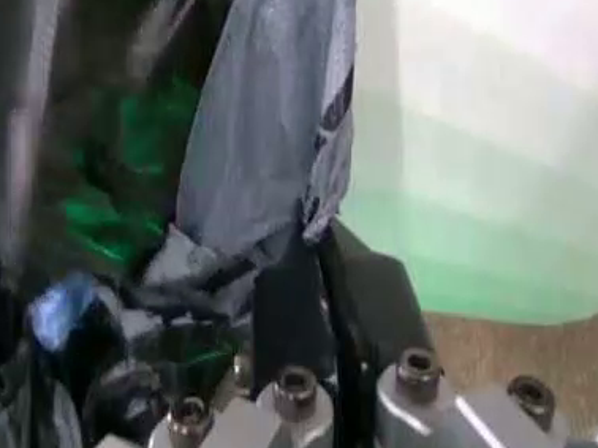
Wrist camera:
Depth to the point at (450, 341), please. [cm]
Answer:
44.4
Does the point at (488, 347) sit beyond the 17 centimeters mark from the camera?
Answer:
Yes
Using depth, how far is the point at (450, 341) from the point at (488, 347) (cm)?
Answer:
3.9
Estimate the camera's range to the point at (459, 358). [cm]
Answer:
43.0
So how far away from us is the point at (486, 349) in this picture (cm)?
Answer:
41.1
